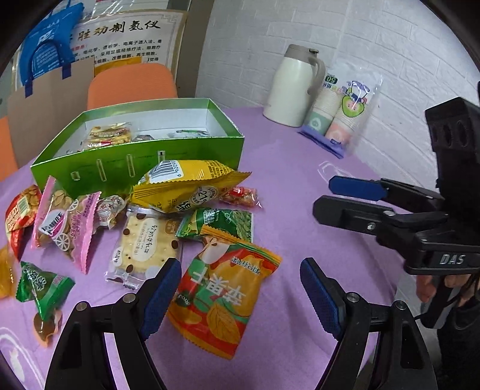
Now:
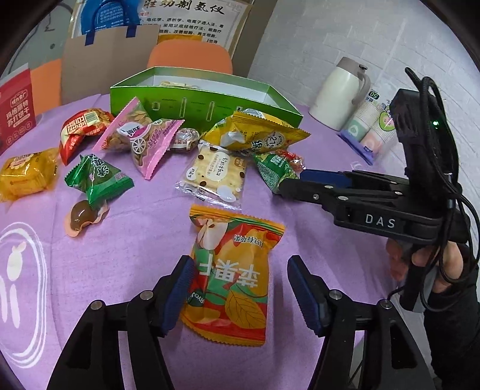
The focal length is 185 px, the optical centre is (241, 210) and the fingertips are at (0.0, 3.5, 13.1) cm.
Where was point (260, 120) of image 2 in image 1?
[171, 184]
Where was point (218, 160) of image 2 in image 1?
[146, 230]
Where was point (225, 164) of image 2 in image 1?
[154, 234]
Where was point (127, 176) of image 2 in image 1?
[65, 277]
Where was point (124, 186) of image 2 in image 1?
[65, 288]
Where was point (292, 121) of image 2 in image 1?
[231, 151]
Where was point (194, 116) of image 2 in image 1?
[117, 175]
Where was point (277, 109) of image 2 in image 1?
[211, 140]
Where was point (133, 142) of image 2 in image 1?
[56, 241]
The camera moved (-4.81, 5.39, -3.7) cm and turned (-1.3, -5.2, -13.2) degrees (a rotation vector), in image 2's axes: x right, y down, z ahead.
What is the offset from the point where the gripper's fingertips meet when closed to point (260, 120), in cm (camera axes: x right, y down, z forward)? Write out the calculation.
Match in image 1: (171, 184)
Lens distortion: small
Corrected for the turn = (171, 184) rotated by (1.3, 5.2, 13.2) degrees = (197, 167)
Shift in x = 197 - 260 = -63 px
Pixels from centre = 197 - 241 = -44 px
Depth = (focal length * move right - pixels from centre * move ahead) / shift = (185 * (-4.81) - (-44) * (-3.7)) / (-63) = (-889.85 - 162.8) / (-63) = -1052.65 / (-63) = 16.7 cm
Right of the camera ~ 1.9 cm
Down from the camera ~ -9.0 cm
Offset = (right, down, depth) - fingertips = (1.9, -9.0, 16.7) - (0.0, 3.5, 13.1) = (1.9, -12.5, 3.6) cm
Between the fingers? no
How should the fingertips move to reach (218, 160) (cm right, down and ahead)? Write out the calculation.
Match in image 1: (146, 230)
Lens distortion: too large to triangulate
Depth ~ 19.7 cm
Right of the camera ~ -2.5 cm
Down from the camera ~ -5.6 cm
Offset = (right, down, depth) - fingertips = (-2.5, -5.6, 19.7) - (0.0, 3.5, 13.1) = (-2.5, -9.1, 6.6) cm
Between the fingers? no
